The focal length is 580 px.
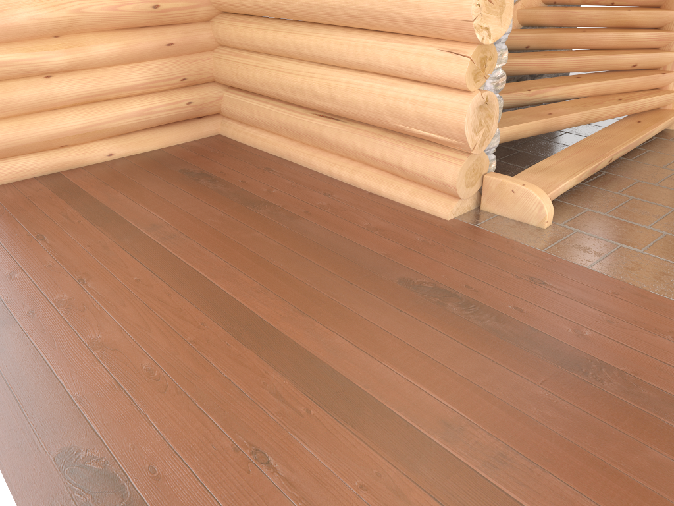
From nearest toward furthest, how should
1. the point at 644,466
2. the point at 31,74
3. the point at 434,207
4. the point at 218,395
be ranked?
the point at 644,466 → the point at 218,395 → the point at 434,207 → the point at 31,74

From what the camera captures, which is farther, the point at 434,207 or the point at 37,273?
the point at 434,207

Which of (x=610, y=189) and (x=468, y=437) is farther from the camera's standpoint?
(x=610, y=189)

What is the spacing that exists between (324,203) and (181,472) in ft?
8.51

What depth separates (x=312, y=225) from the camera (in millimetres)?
4101

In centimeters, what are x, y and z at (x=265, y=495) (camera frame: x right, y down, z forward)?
(-26, 87, 210)

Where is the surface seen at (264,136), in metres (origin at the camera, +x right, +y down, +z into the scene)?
(-0.70, -1.12, 5.62)

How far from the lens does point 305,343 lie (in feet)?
9.49

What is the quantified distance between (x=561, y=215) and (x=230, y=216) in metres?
2.38

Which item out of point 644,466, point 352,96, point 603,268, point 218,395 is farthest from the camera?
point 352,96

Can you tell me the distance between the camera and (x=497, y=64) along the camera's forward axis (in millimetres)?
3921

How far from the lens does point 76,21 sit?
4.85 metres

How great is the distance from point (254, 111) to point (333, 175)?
129cm

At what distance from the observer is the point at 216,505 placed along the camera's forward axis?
2.06 meters

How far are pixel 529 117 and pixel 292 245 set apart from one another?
2.32 meters

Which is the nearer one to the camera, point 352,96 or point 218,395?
point 218,395

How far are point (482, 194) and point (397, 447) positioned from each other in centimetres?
241

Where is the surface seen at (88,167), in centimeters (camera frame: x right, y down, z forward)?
(-226, -77, 530)

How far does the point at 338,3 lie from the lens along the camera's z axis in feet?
13.8

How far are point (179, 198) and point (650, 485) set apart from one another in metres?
3.67

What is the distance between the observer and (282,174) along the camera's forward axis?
16.5 ft

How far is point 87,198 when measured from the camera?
464cm

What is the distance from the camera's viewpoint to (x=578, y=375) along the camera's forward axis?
263 centimetres
